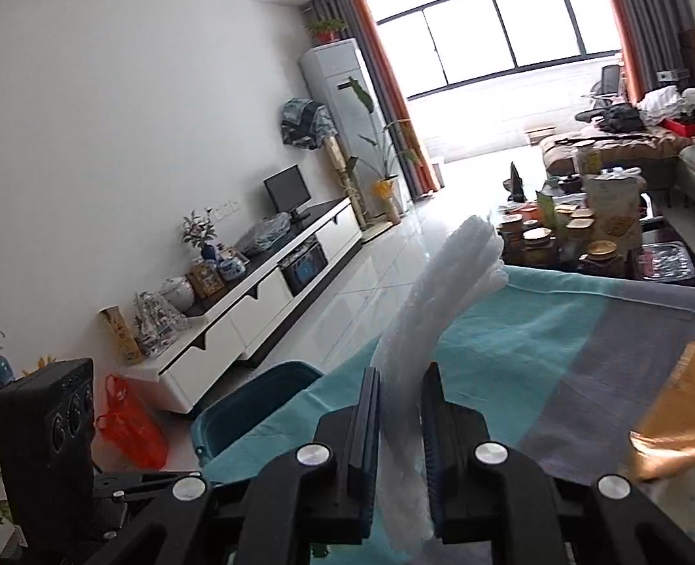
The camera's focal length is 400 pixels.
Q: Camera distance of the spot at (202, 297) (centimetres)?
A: About 206.6 centimetres.
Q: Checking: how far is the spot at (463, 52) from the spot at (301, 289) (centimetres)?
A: About 350.2 centimetres.
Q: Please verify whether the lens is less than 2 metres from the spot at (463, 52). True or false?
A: False.
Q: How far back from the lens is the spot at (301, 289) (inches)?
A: About 96.5 inches.
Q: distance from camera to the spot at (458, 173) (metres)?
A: About 4.384 metres.
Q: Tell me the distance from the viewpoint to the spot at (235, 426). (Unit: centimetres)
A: About 56.1 centimetres.
